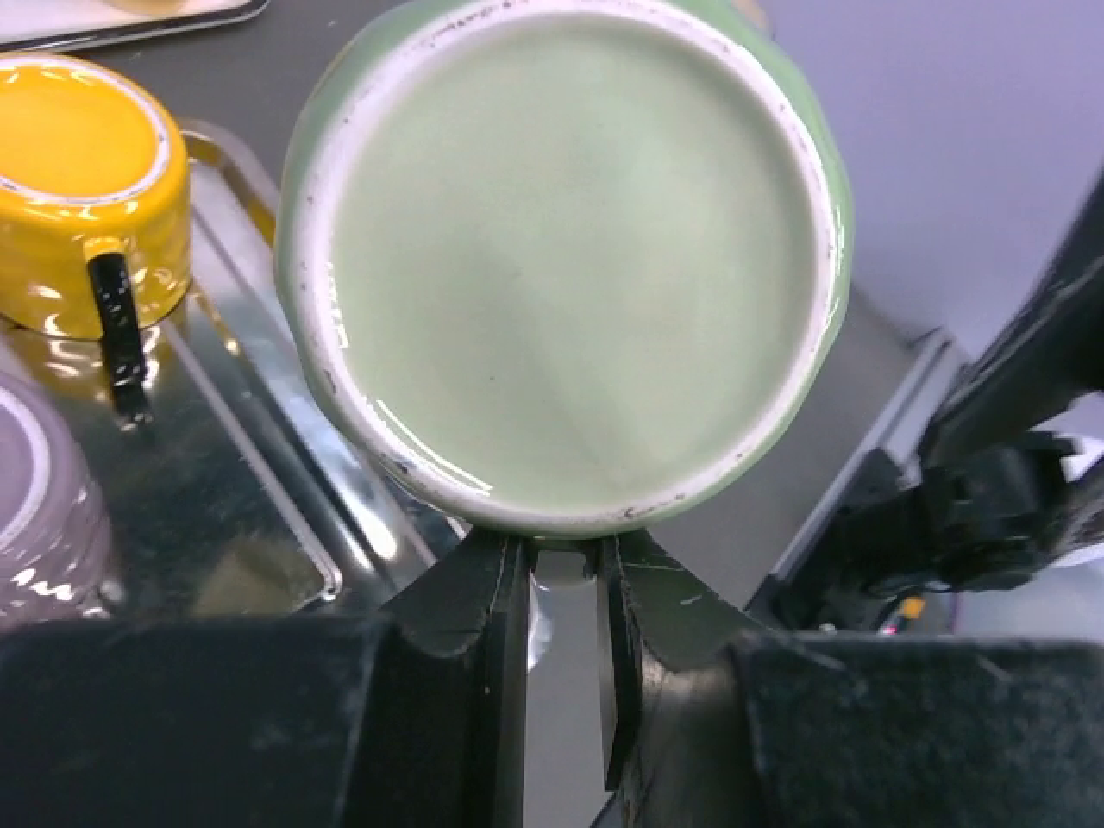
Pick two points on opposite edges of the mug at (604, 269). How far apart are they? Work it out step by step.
True span ≈ 7.6 cm
Endpoints: (276, 269), (847, 269)
Span in pixels = 847 − 276 = 571 px
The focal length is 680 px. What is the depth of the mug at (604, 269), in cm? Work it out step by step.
Distance = focal length × true span / span in pixels = 680 × 7.6 / 571 = 9.1 cm
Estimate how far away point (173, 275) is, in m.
0.310
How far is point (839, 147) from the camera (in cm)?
64.9
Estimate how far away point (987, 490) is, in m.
0.378
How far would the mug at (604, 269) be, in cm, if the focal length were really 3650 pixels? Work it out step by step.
Distance = focal length × true span / span in pixels = 3650 × 7.6 / 571 = 48.6 cm
